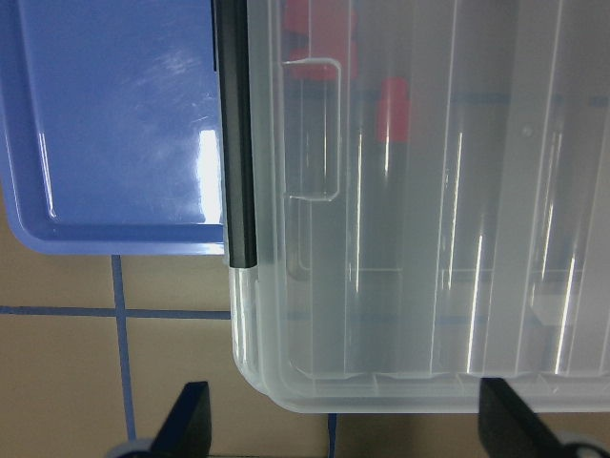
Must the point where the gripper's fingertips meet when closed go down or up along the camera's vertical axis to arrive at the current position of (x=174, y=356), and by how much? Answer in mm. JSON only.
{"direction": "down", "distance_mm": 86}

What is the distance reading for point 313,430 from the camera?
0.532 meters

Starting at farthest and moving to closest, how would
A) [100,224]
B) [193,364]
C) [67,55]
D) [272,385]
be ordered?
1. [193,364]
2. [100,224]
3. [67,55]
4. [272,385]

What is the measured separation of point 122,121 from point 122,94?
2.5 cm

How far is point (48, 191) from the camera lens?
1.488 feet

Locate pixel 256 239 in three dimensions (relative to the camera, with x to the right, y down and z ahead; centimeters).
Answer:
(-3.3, 0.6, 28.6)

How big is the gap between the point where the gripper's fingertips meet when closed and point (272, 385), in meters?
0.167

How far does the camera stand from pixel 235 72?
256 mm

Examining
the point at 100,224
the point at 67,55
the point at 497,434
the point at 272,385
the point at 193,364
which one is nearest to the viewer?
the point at 497,434

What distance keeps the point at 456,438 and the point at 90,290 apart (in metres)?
0.461

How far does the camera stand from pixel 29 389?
0.518 meters

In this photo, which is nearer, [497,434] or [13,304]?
[497,434]

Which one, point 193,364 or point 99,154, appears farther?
point 193,364

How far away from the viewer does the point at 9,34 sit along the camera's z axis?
0.404 m

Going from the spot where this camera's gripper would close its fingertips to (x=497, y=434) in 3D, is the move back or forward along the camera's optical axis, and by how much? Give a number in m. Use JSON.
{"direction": "back", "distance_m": 0.028}

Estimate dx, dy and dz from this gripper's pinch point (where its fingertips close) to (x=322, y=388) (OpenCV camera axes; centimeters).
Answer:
(-0.1, 5.7, 16.0)

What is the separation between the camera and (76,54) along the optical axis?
0.421 metres

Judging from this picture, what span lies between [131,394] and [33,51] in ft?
1.249

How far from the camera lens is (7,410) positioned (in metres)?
0.525

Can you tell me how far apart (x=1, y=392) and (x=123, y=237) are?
26.3 cm

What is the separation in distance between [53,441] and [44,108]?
39.4 centimetres

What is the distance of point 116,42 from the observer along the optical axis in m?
0.418

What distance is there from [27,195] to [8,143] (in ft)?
0.171

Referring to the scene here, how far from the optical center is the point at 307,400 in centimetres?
31.7

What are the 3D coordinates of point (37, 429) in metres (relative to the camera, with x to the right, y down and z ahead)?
(-0.326, 0.240, 0.531)

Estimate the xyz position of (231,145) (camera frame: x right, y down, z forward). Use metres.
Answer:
(-0.046, -0.052, 0.267)

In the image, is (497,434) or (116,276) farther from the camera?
(116,276)
